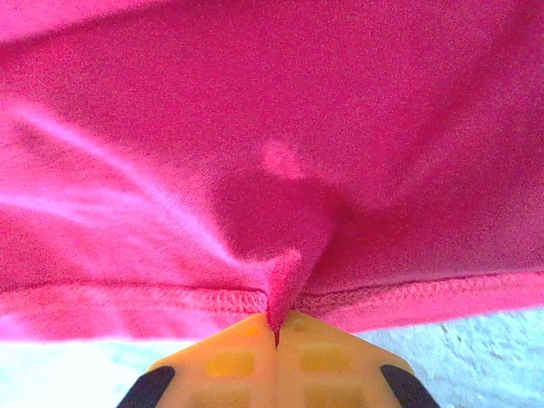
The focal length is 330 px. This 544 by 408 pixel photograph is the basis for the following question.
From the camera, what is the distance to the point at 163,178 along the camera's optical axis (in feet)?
0.285

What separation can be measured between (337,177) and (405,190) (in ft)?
0.062

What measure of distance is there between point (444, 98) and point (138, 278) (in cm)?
9.9

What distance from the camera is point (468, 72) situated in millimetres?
77

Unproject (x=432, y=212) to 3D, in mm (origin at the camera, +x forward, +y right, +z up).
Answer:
(90, 44, -2)

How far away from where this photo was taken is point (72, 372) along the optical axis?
0.120m

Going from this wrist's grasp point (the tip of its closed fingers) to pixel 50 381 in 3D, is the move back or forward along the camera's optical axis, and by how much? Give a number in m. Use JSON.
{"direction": "forward", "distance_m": 0.029}

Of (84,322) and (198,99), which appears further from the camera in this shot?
(84,322)

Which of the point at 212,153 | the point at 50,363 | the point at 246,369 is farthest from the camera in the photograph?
the point at 50,363

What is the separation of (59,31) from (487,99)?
0.103 m

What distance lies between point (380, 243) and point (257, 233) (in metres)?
0.035

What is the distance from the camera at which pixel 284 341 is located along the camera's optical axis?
74 millimetres

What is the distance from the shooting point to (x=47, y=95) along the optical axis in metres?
0.081

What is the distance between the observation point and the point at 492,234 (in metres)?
0.092

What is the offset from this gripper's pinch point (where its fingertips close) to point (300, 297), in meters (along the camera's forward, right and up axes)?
(0.006, 0.007, 0.008)

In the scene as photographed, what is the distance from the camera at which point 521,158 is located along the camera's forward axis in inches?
3.34

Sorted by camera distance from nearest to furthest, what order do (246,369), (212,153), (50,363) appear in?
(246,369)
(212,153)
(50,363)

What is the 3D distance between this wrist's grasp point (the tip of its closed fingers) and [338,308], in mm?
20

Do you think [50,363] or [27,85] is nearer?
[27,85]

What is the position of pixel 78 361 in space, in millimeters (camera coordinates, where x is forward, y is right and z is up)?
(118, -70, -56)

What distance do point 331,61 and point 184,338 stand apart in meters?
0.092

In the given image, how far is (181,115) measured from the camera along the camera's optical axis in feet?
0.272

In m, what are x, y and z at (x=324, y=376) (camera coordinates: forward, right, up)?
(0.060, 0.009, -0.031)

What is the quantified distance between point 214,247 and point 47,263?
0.174 ft

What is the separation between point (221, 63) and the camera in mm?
79

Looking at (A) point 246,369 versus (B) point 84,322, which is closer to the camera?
(A) point 246,369

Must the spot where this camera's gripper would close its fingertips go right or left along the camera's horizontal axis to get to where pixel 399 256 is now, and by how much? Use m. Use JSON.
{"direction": "right", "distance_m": 0.035}
